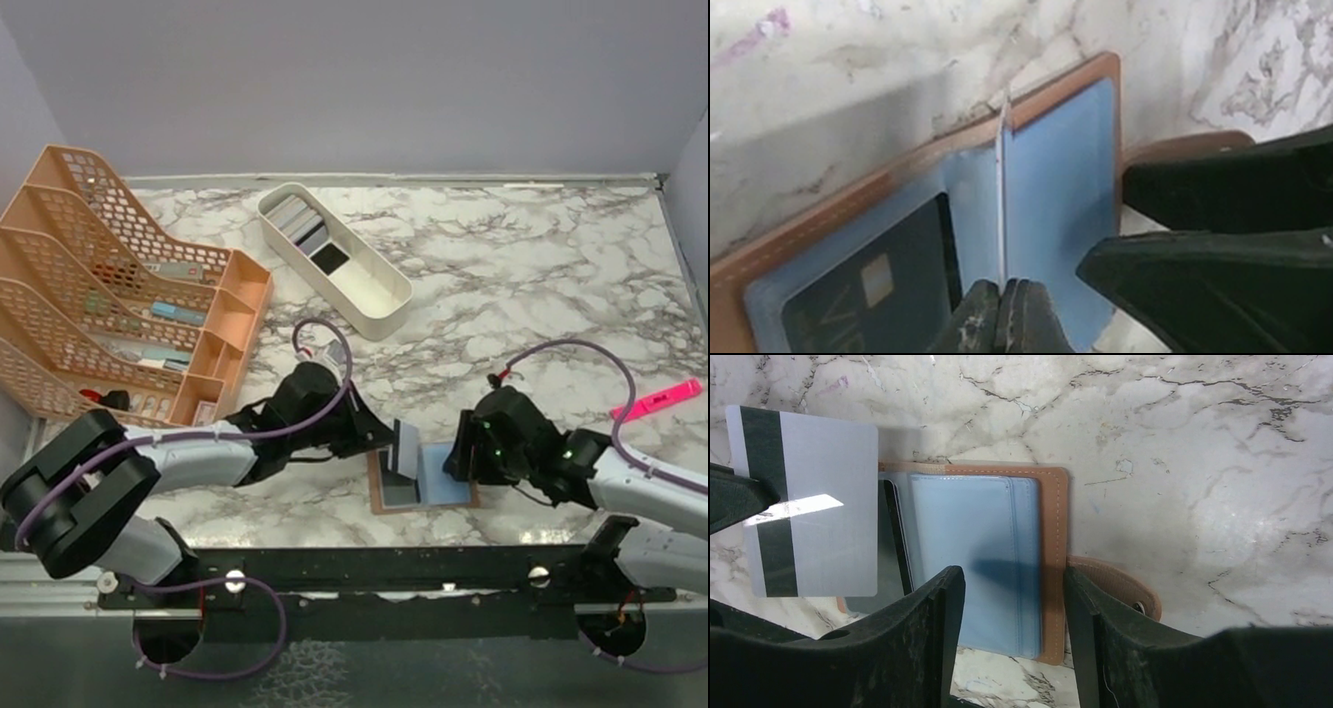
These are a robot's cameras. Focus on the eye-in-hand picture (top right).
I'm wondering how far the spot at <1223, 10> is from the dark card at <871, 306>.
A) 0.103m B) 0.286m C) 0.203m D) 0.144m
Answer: C
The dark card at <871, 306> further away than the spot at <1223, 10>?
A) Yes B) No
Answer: B
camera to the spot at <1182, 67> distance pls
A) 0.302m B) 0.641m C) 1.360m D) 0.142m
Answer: A
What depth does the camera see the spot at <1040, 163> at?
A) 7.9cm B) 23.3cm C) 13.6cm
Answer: B
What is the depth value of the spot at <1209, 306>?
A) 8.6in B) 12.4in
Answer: A
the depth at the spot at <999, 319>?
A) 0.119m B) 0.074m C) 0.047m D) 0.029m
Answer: A
